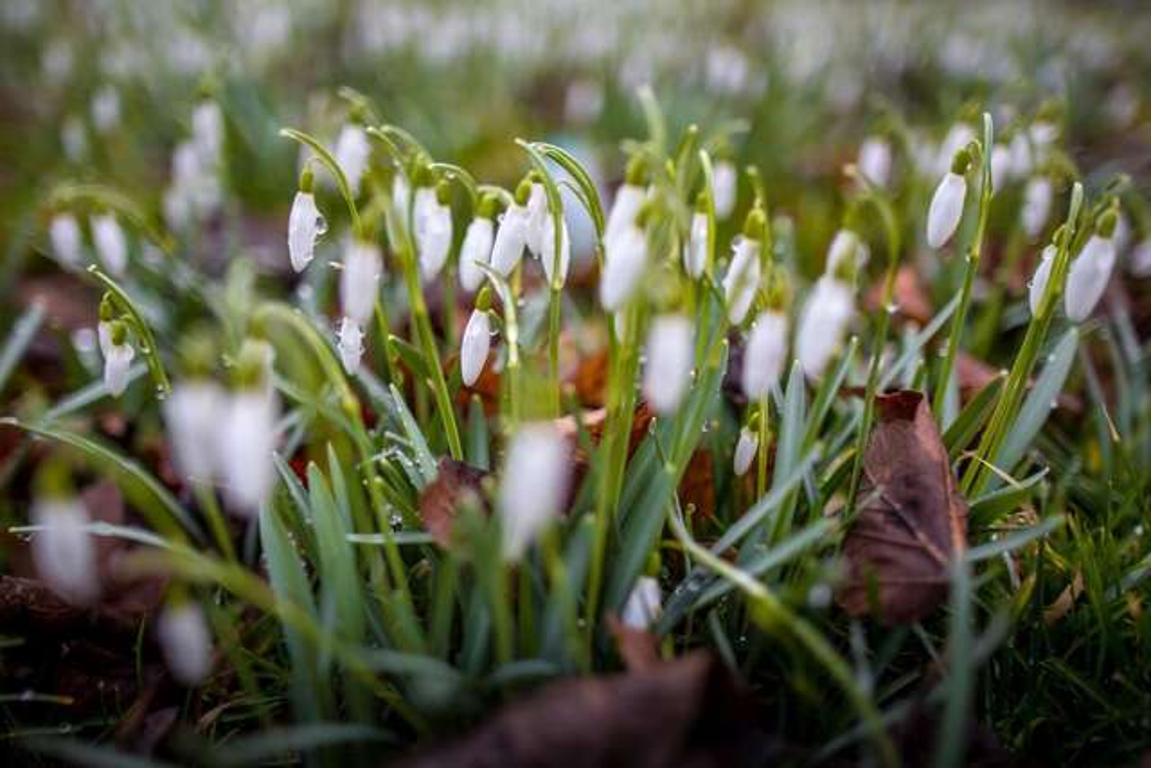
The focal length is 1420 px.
(1) Check the length of the snowdrop flower at (249,432).
Options: 0.029 metres | 0.044 metres
Solution: 0.029 metres
(2) How long do you think the white bell-shaped bloom at (533,486) is?
Solution: 0.023 metres
(3) will need to grip the green flower stem at (1024,358), how wide is it
Solution: 0.004 metres
